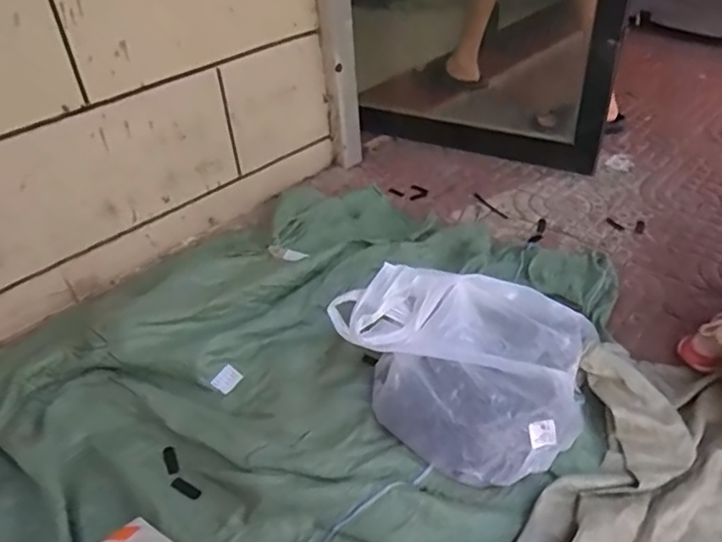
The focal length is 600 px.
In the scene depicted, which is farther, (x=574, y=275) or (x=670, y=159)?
(x=670, y=159)

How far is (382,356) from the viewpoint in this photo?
1111 millimetres

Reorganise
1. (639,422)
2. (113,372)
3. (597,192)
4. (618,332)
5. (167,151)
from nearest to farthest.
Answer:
(639,422), (113,372), (618,332), (167,151), (597,192)

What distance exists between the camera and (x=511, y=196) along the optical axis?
1.595 meters

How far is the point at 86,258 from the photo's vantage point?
4.079 ft

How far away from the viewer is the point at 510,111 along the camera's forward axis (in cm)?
202.5

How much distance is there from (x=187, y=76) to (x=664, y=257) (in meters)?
1.151

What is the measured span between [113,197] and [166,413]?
52.4cm

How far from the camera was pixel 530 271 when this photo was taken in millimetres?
1326

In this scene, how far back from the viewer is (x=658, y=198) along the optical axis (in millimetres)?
1556

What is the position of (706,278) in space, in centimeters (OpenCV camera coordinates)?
(76.0, 1.6, 131.4)

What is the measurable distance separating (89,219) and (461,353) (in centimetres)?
81.1

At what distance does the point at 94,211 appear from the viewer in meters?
1.255

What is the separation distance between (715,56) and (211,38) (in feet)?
6.311

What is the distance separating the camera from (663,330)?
1.202m

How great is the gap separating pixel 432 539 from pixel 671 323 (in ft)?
2.279

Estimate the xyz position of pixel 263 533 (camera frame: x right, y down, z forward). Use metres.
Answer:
(-0.144, 0.391, 0.886)

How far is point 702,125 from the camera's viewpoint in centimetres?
184.7

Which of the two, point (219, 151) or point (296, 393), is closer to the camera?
point (296, 393)

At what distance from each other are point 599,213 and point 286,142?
0.835 meters

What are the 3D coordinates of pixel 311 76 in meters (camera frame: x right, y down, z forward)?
(-0.131, -0.516, 1.583)

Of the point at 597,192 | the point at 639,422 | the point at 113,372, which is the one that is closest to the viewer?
the point at 639,422

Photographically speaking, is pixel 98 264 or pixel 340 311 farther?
pixel 98 264
